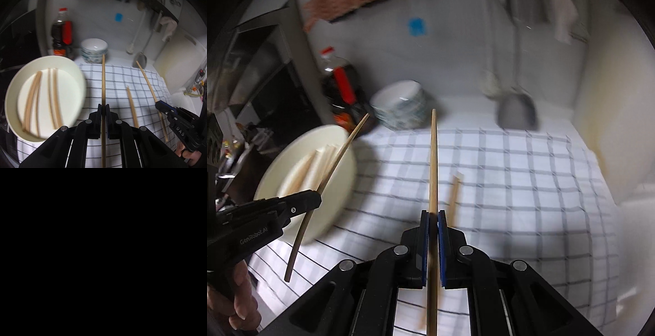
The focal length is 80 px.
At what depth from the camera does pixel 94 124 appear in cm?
7.4

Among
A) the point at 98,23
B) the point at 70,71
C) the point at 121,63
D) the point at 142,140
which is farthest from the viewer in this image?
the point at 121,63

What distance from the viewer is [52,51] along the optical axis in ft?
1.14

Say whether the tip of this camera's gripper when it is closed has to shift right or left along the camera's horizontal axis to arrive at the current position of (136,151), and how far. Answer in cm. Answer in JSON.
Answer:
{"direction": "right", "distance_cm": 2.4}

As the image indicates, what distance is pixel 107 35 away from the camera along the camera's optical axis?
13.70 inches

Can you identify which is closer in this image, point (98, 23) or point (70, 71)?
point (70, 71)

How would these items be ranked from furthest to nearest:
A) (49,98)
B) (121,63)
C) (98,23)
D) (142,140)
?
(121,63)
(98,23)
(49,98)
(142,140)

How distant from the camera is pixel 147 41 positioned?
0.37 meters

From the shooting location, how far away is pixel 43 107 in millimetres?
183

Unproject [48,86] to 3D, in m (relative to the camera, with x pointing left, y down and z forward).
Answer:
(0.191, 0.000, 0.227)

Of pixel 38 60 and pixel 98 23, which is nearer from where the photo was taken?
pixel 38 60

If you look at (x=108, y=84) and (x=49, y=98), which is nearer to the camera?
(x=49, y=98)

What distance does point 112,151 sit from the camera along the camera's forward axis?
0.17 meters

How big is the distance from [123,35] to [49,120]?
482 millimetres

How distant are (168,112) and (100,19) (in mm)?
427

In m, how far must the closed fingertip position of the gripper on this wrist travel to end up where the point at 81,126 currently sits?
0.07

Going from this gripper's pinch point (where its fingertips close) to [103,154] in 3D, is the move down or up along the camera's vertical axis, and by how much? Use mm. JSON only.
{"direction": "down", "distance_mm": 71}

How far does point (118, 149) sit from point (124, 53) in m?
0.48

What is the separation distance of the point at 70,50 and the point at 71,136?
33.3 cm

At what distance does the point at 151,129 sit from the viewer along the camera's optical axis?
0.23 metres

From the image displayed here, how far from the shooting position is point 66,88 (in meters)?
0.24

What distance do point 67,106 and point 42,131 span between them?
0.362 ft

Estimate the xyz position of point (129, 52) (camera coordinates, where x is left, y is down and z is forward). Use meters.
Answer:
(-0.152, -0.203, 0.423)

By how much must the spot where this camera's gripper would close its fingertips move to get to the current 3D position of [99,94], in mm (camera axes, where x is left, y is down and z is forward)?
(14, -6, 152)

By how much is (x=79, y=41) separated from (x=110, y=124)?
413mm

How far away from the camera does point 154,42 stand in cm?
37.6

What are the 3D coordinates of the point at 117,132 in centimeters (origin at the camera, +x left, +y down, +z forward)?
(-1.3, 4.5, 6.6)
